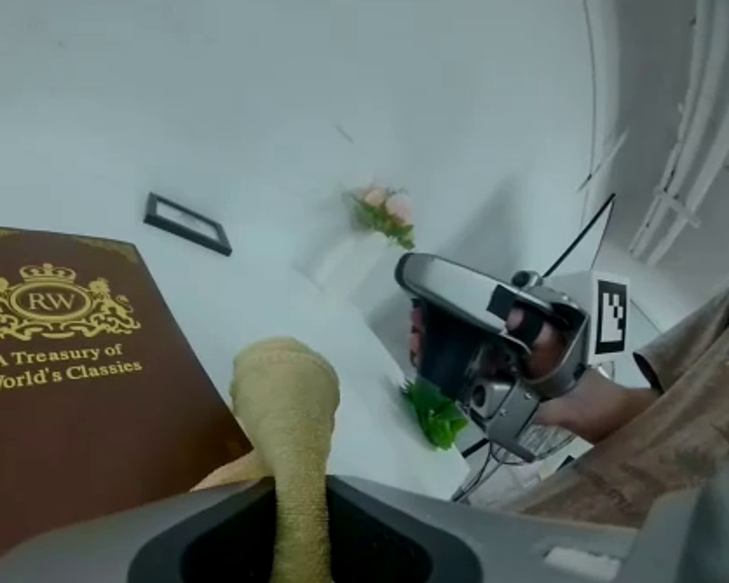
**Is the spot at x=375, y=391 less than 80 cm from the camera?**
yes

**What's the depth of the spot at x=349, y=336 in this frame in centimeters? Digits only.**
57.1

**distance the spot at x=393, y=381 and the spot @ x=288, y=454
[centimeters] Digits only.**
49.6

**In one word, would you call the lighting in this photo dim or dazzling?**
Dim

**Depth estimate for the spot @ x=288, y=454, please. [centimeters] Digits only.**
8.5

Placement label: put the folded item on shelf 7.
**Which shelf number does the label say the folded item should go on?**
The label says it should go on shelf 7.

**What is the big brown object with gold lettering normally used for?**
It looks like a book, which is normally used for reading.

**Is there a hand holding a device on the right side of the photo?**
Yes, a hand is gripping a grey and black device on the right.

